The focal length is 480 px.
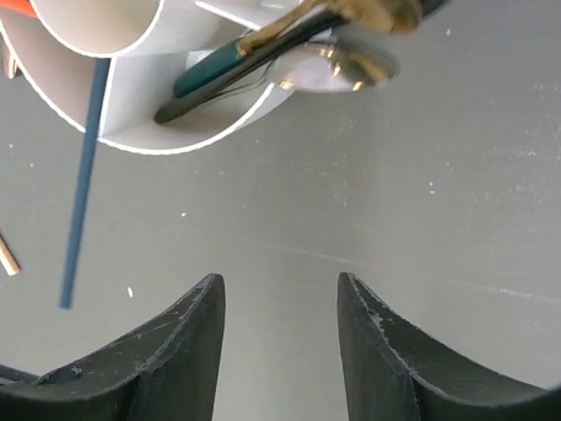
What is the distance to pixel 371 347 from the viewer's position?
0.091 meters

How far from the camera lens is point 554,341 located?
0.291m

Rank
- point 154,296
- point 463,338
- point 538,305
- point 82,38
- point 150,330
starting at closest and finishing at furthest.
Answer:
point 150,330
point 82,38
point 538,305
point 463,338
point 154,296

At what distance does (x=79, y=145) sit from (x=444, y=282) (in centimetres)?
27.0

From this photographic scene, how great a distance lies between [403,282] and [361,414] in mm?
216

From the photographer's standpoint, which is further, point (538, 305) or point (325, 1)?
point (538, 305)

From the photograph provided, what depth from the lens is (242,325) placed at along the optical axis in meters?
0.361

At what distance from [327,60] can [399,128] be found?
117 mm

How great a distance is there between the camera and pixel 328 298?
330 mm

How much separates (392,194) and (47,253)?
28.4cm

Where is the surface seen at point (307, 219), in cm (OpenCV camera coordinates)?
(1.8, 0.6, 31.4)

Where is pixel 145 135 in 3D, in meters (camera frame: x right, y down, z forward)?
(-0.064, -0.035, 0.230)

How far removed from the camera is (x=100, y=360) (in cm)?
8.2

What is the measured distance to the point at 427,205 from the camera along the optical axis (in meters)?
0.287

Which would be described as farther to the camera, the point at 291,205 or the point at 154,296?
the point at 154,296

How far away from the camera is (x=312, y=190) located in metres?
0.307

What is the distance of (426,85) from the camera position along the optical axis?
0.264 metres

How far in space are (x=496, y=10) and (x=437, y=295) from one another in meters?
0.169

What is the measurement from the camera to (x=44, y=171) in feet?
1.206

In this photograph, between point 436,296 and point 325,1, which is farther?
point 436,296

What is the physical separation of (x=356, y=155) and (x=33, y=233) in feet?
0.895

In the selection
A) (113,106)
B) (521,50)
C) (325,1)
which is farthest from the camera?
(521,50)

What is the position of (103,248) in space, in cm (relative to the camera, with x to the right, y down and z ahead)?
(-13.7, 3.0, 37.6)
